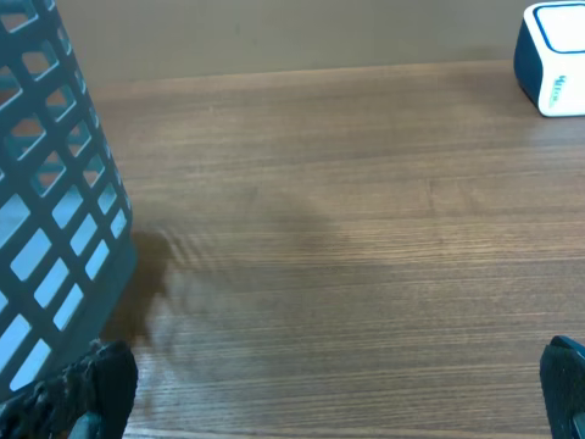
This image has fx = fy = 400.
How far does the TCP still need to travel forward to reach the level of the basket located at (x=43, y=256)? about 0.105 m
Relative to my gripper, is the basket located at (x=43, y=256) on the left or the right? left
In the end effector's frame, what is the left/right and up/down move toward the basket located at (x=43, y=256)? 0.156 m left, 0.035 m down
